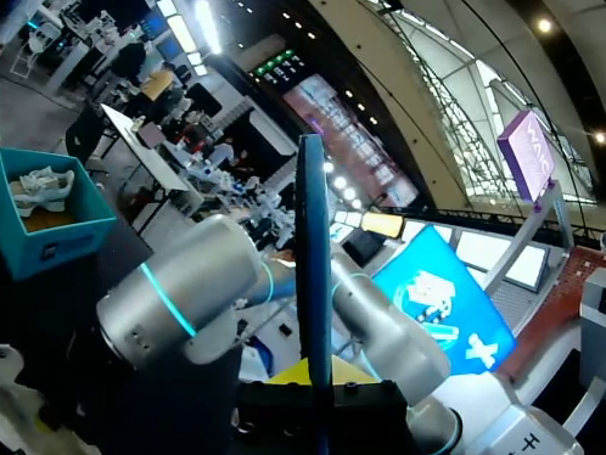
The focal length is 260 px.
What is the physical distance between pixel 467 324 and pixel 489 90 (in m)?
5.320

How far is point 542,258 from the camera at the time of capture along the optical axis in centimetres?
181.5

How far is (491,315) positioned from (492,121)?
207.16 inches

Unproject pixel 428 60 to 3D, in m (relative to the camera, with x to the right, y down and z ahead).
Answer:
(2.780, -4.059, 4.585)

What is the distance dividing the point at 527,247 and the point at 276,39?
292.11 inches

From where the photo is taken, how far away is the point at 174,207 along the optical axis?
2.326m

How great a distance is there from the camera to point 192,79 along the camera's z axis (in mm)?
5773

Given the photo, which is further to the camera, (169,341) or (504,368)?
(504,368)

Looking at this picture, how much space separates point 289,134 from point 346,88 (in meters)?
2.009

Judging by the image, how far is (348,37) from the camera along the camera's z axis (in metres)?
4.954

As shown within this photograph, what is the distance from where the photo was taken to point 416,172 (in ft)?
19.261

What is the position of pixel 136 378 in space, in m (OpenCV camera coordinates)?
(-0.404, 0.334, 0.433)

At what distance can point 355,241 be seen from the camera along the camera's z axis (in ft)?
19.568

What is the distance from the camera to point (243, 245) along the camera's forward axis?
265 millimetres

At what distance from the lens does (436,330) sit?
1224 millimetres

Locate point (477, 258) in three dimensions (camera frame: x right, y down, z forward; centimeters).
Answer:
(227.2, 35.0, 279.3)

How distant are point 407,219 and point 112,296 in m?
5.750

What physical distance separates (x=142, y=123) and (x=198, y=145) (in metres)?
3.339

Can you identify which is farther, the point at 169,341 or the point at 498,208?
the point at 498,208

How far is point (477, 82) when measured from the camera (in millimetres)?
3949

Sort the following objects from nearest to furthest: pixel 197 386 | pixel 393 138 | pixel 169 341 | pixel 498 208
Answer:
pixel 169 341, pixel 197 386, pixel 498 208, pixel 393 138

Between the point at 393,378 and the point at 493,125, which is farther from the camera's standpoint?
the point at 493,125

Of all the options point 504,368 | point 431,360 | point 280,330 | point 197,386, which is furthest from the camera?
point 280,330
